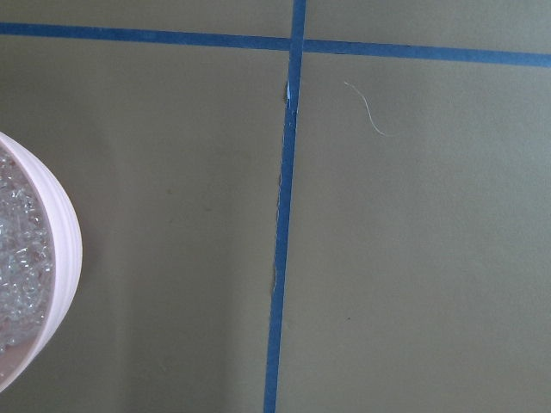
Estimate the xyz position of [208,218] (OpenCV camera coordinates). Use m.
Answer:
(-0.056, 0.011, 0.330)

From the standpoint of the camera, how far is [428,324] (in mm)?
328

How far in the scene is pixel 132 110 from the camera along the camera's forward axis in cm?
32.9

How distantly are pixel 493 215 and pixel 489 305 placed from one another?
74 mm

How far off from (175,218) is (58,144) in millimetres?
116

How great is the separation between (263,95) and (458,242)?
7.84 inches

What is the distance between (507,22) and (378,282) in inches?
9.22

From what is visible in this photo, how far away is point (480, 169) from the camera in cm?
32.3

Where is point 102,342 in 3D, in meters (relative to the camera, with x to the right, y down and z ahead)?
(-0.147, 0.116, 0.336)

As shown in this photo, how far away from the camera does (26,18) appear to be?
1.081ft

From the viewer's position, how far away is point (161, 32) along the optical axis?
32.7 cm

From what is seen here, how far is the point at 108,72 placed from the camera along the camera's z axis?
0.33 metres

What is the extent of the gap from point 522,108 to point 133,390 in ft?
1.30

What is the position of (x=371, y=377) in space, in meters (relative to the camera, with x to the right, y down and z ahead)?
(0.079, 0.143, 0.331)

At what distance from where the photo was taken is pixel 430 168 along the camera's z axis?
324 millimetres

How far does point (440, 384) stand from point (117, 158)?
327 mm

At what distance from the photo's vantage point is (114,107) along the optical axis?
1.081 ft

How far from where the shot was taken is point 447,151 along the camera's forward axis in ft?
1.06
